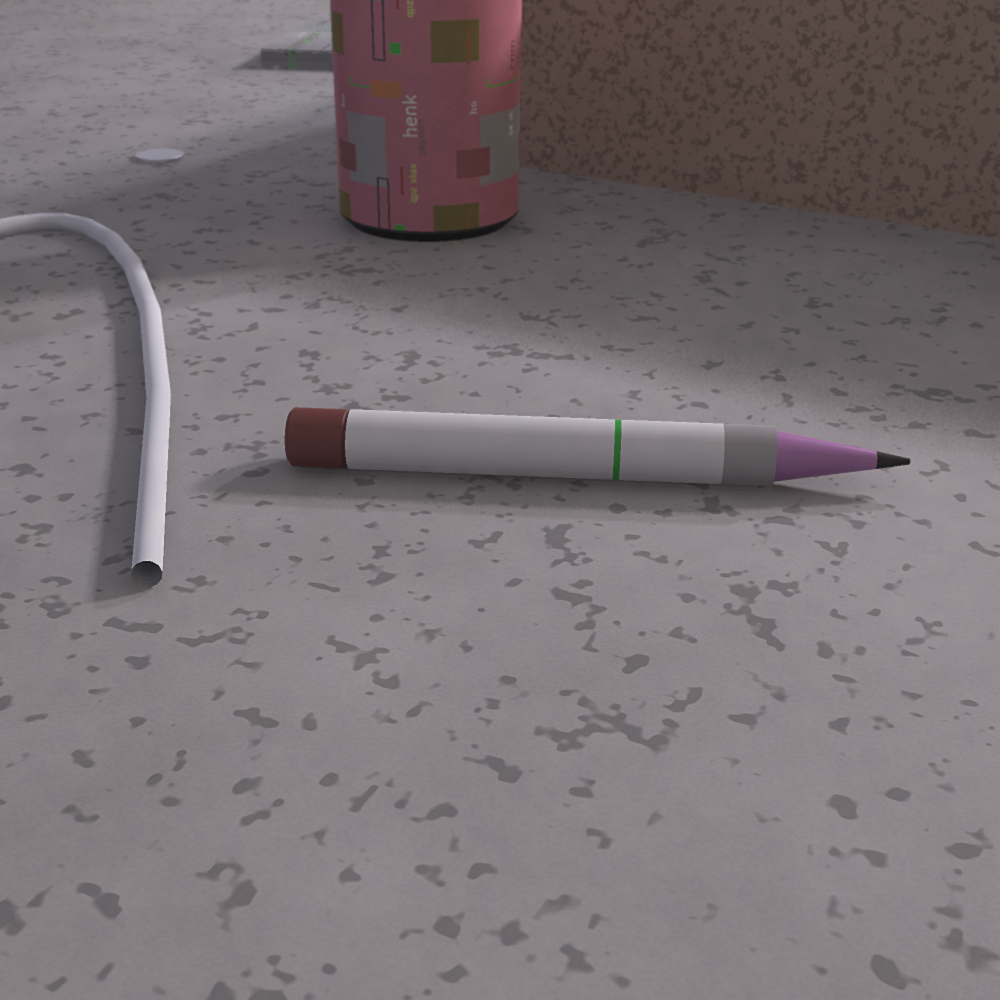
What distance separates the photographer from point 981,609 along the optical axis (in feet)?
0.868

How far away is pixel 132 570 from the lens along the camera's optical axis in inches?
10.66

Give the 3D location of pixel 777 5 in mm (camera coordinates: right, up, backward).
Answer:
(102, 181, -500)

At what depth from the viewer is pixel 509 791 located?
215 millimetres

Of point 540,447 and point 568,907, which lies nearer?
point 568,907

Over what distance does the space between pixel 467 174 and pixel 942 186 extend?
0.569 ft

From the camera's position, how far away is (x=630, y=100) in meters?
0.545

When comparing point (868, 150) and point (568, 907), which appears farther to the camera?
point (868, 150)

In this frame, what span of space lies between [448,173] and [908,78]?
0.169 metres

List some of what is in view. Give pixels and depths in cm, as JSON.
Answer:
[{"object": "coin", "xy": [159, 156], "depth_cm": 58.6}]

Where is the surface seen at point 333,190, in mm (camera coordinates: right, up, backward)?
(-66, 124, -545)

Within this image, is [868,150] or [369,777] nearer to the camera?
[369,777]

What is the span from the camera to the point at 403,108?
45.8cm

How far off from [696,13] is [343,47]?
14.2 centimetres

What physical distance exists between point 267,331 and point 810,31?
0.785 feet

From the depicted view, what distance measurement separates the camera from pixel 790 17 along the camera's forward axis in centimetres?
50.0

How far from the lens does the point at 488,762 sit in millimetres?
221

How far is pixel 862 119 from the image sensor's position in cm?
50.0
